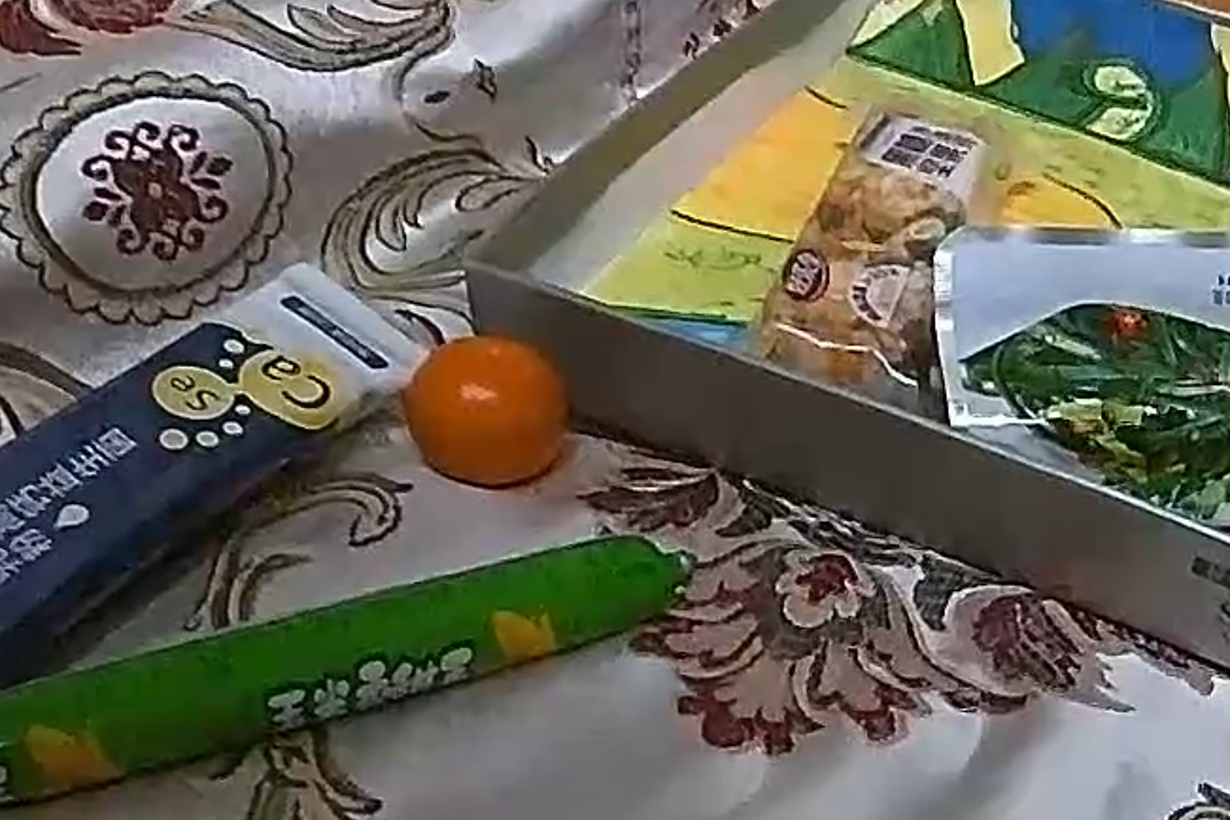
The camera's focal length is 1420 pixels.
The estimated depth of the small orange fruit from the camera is 28.6 centimeters.
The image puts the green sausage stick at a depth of 22.4 centimeters.
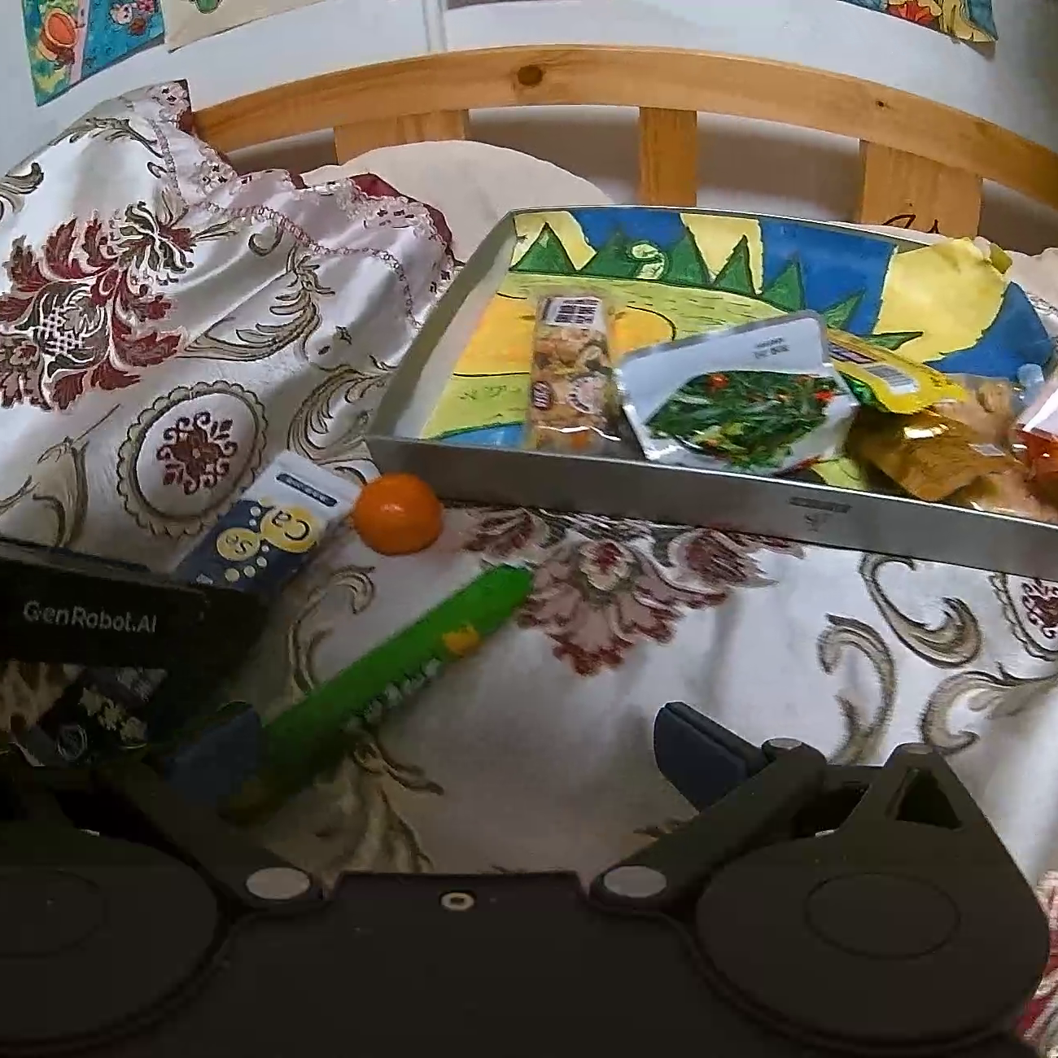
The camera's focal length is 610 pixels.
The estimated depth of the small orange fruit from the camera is 22.8 centimeters.
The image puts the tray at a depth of 21.9 centimeters.
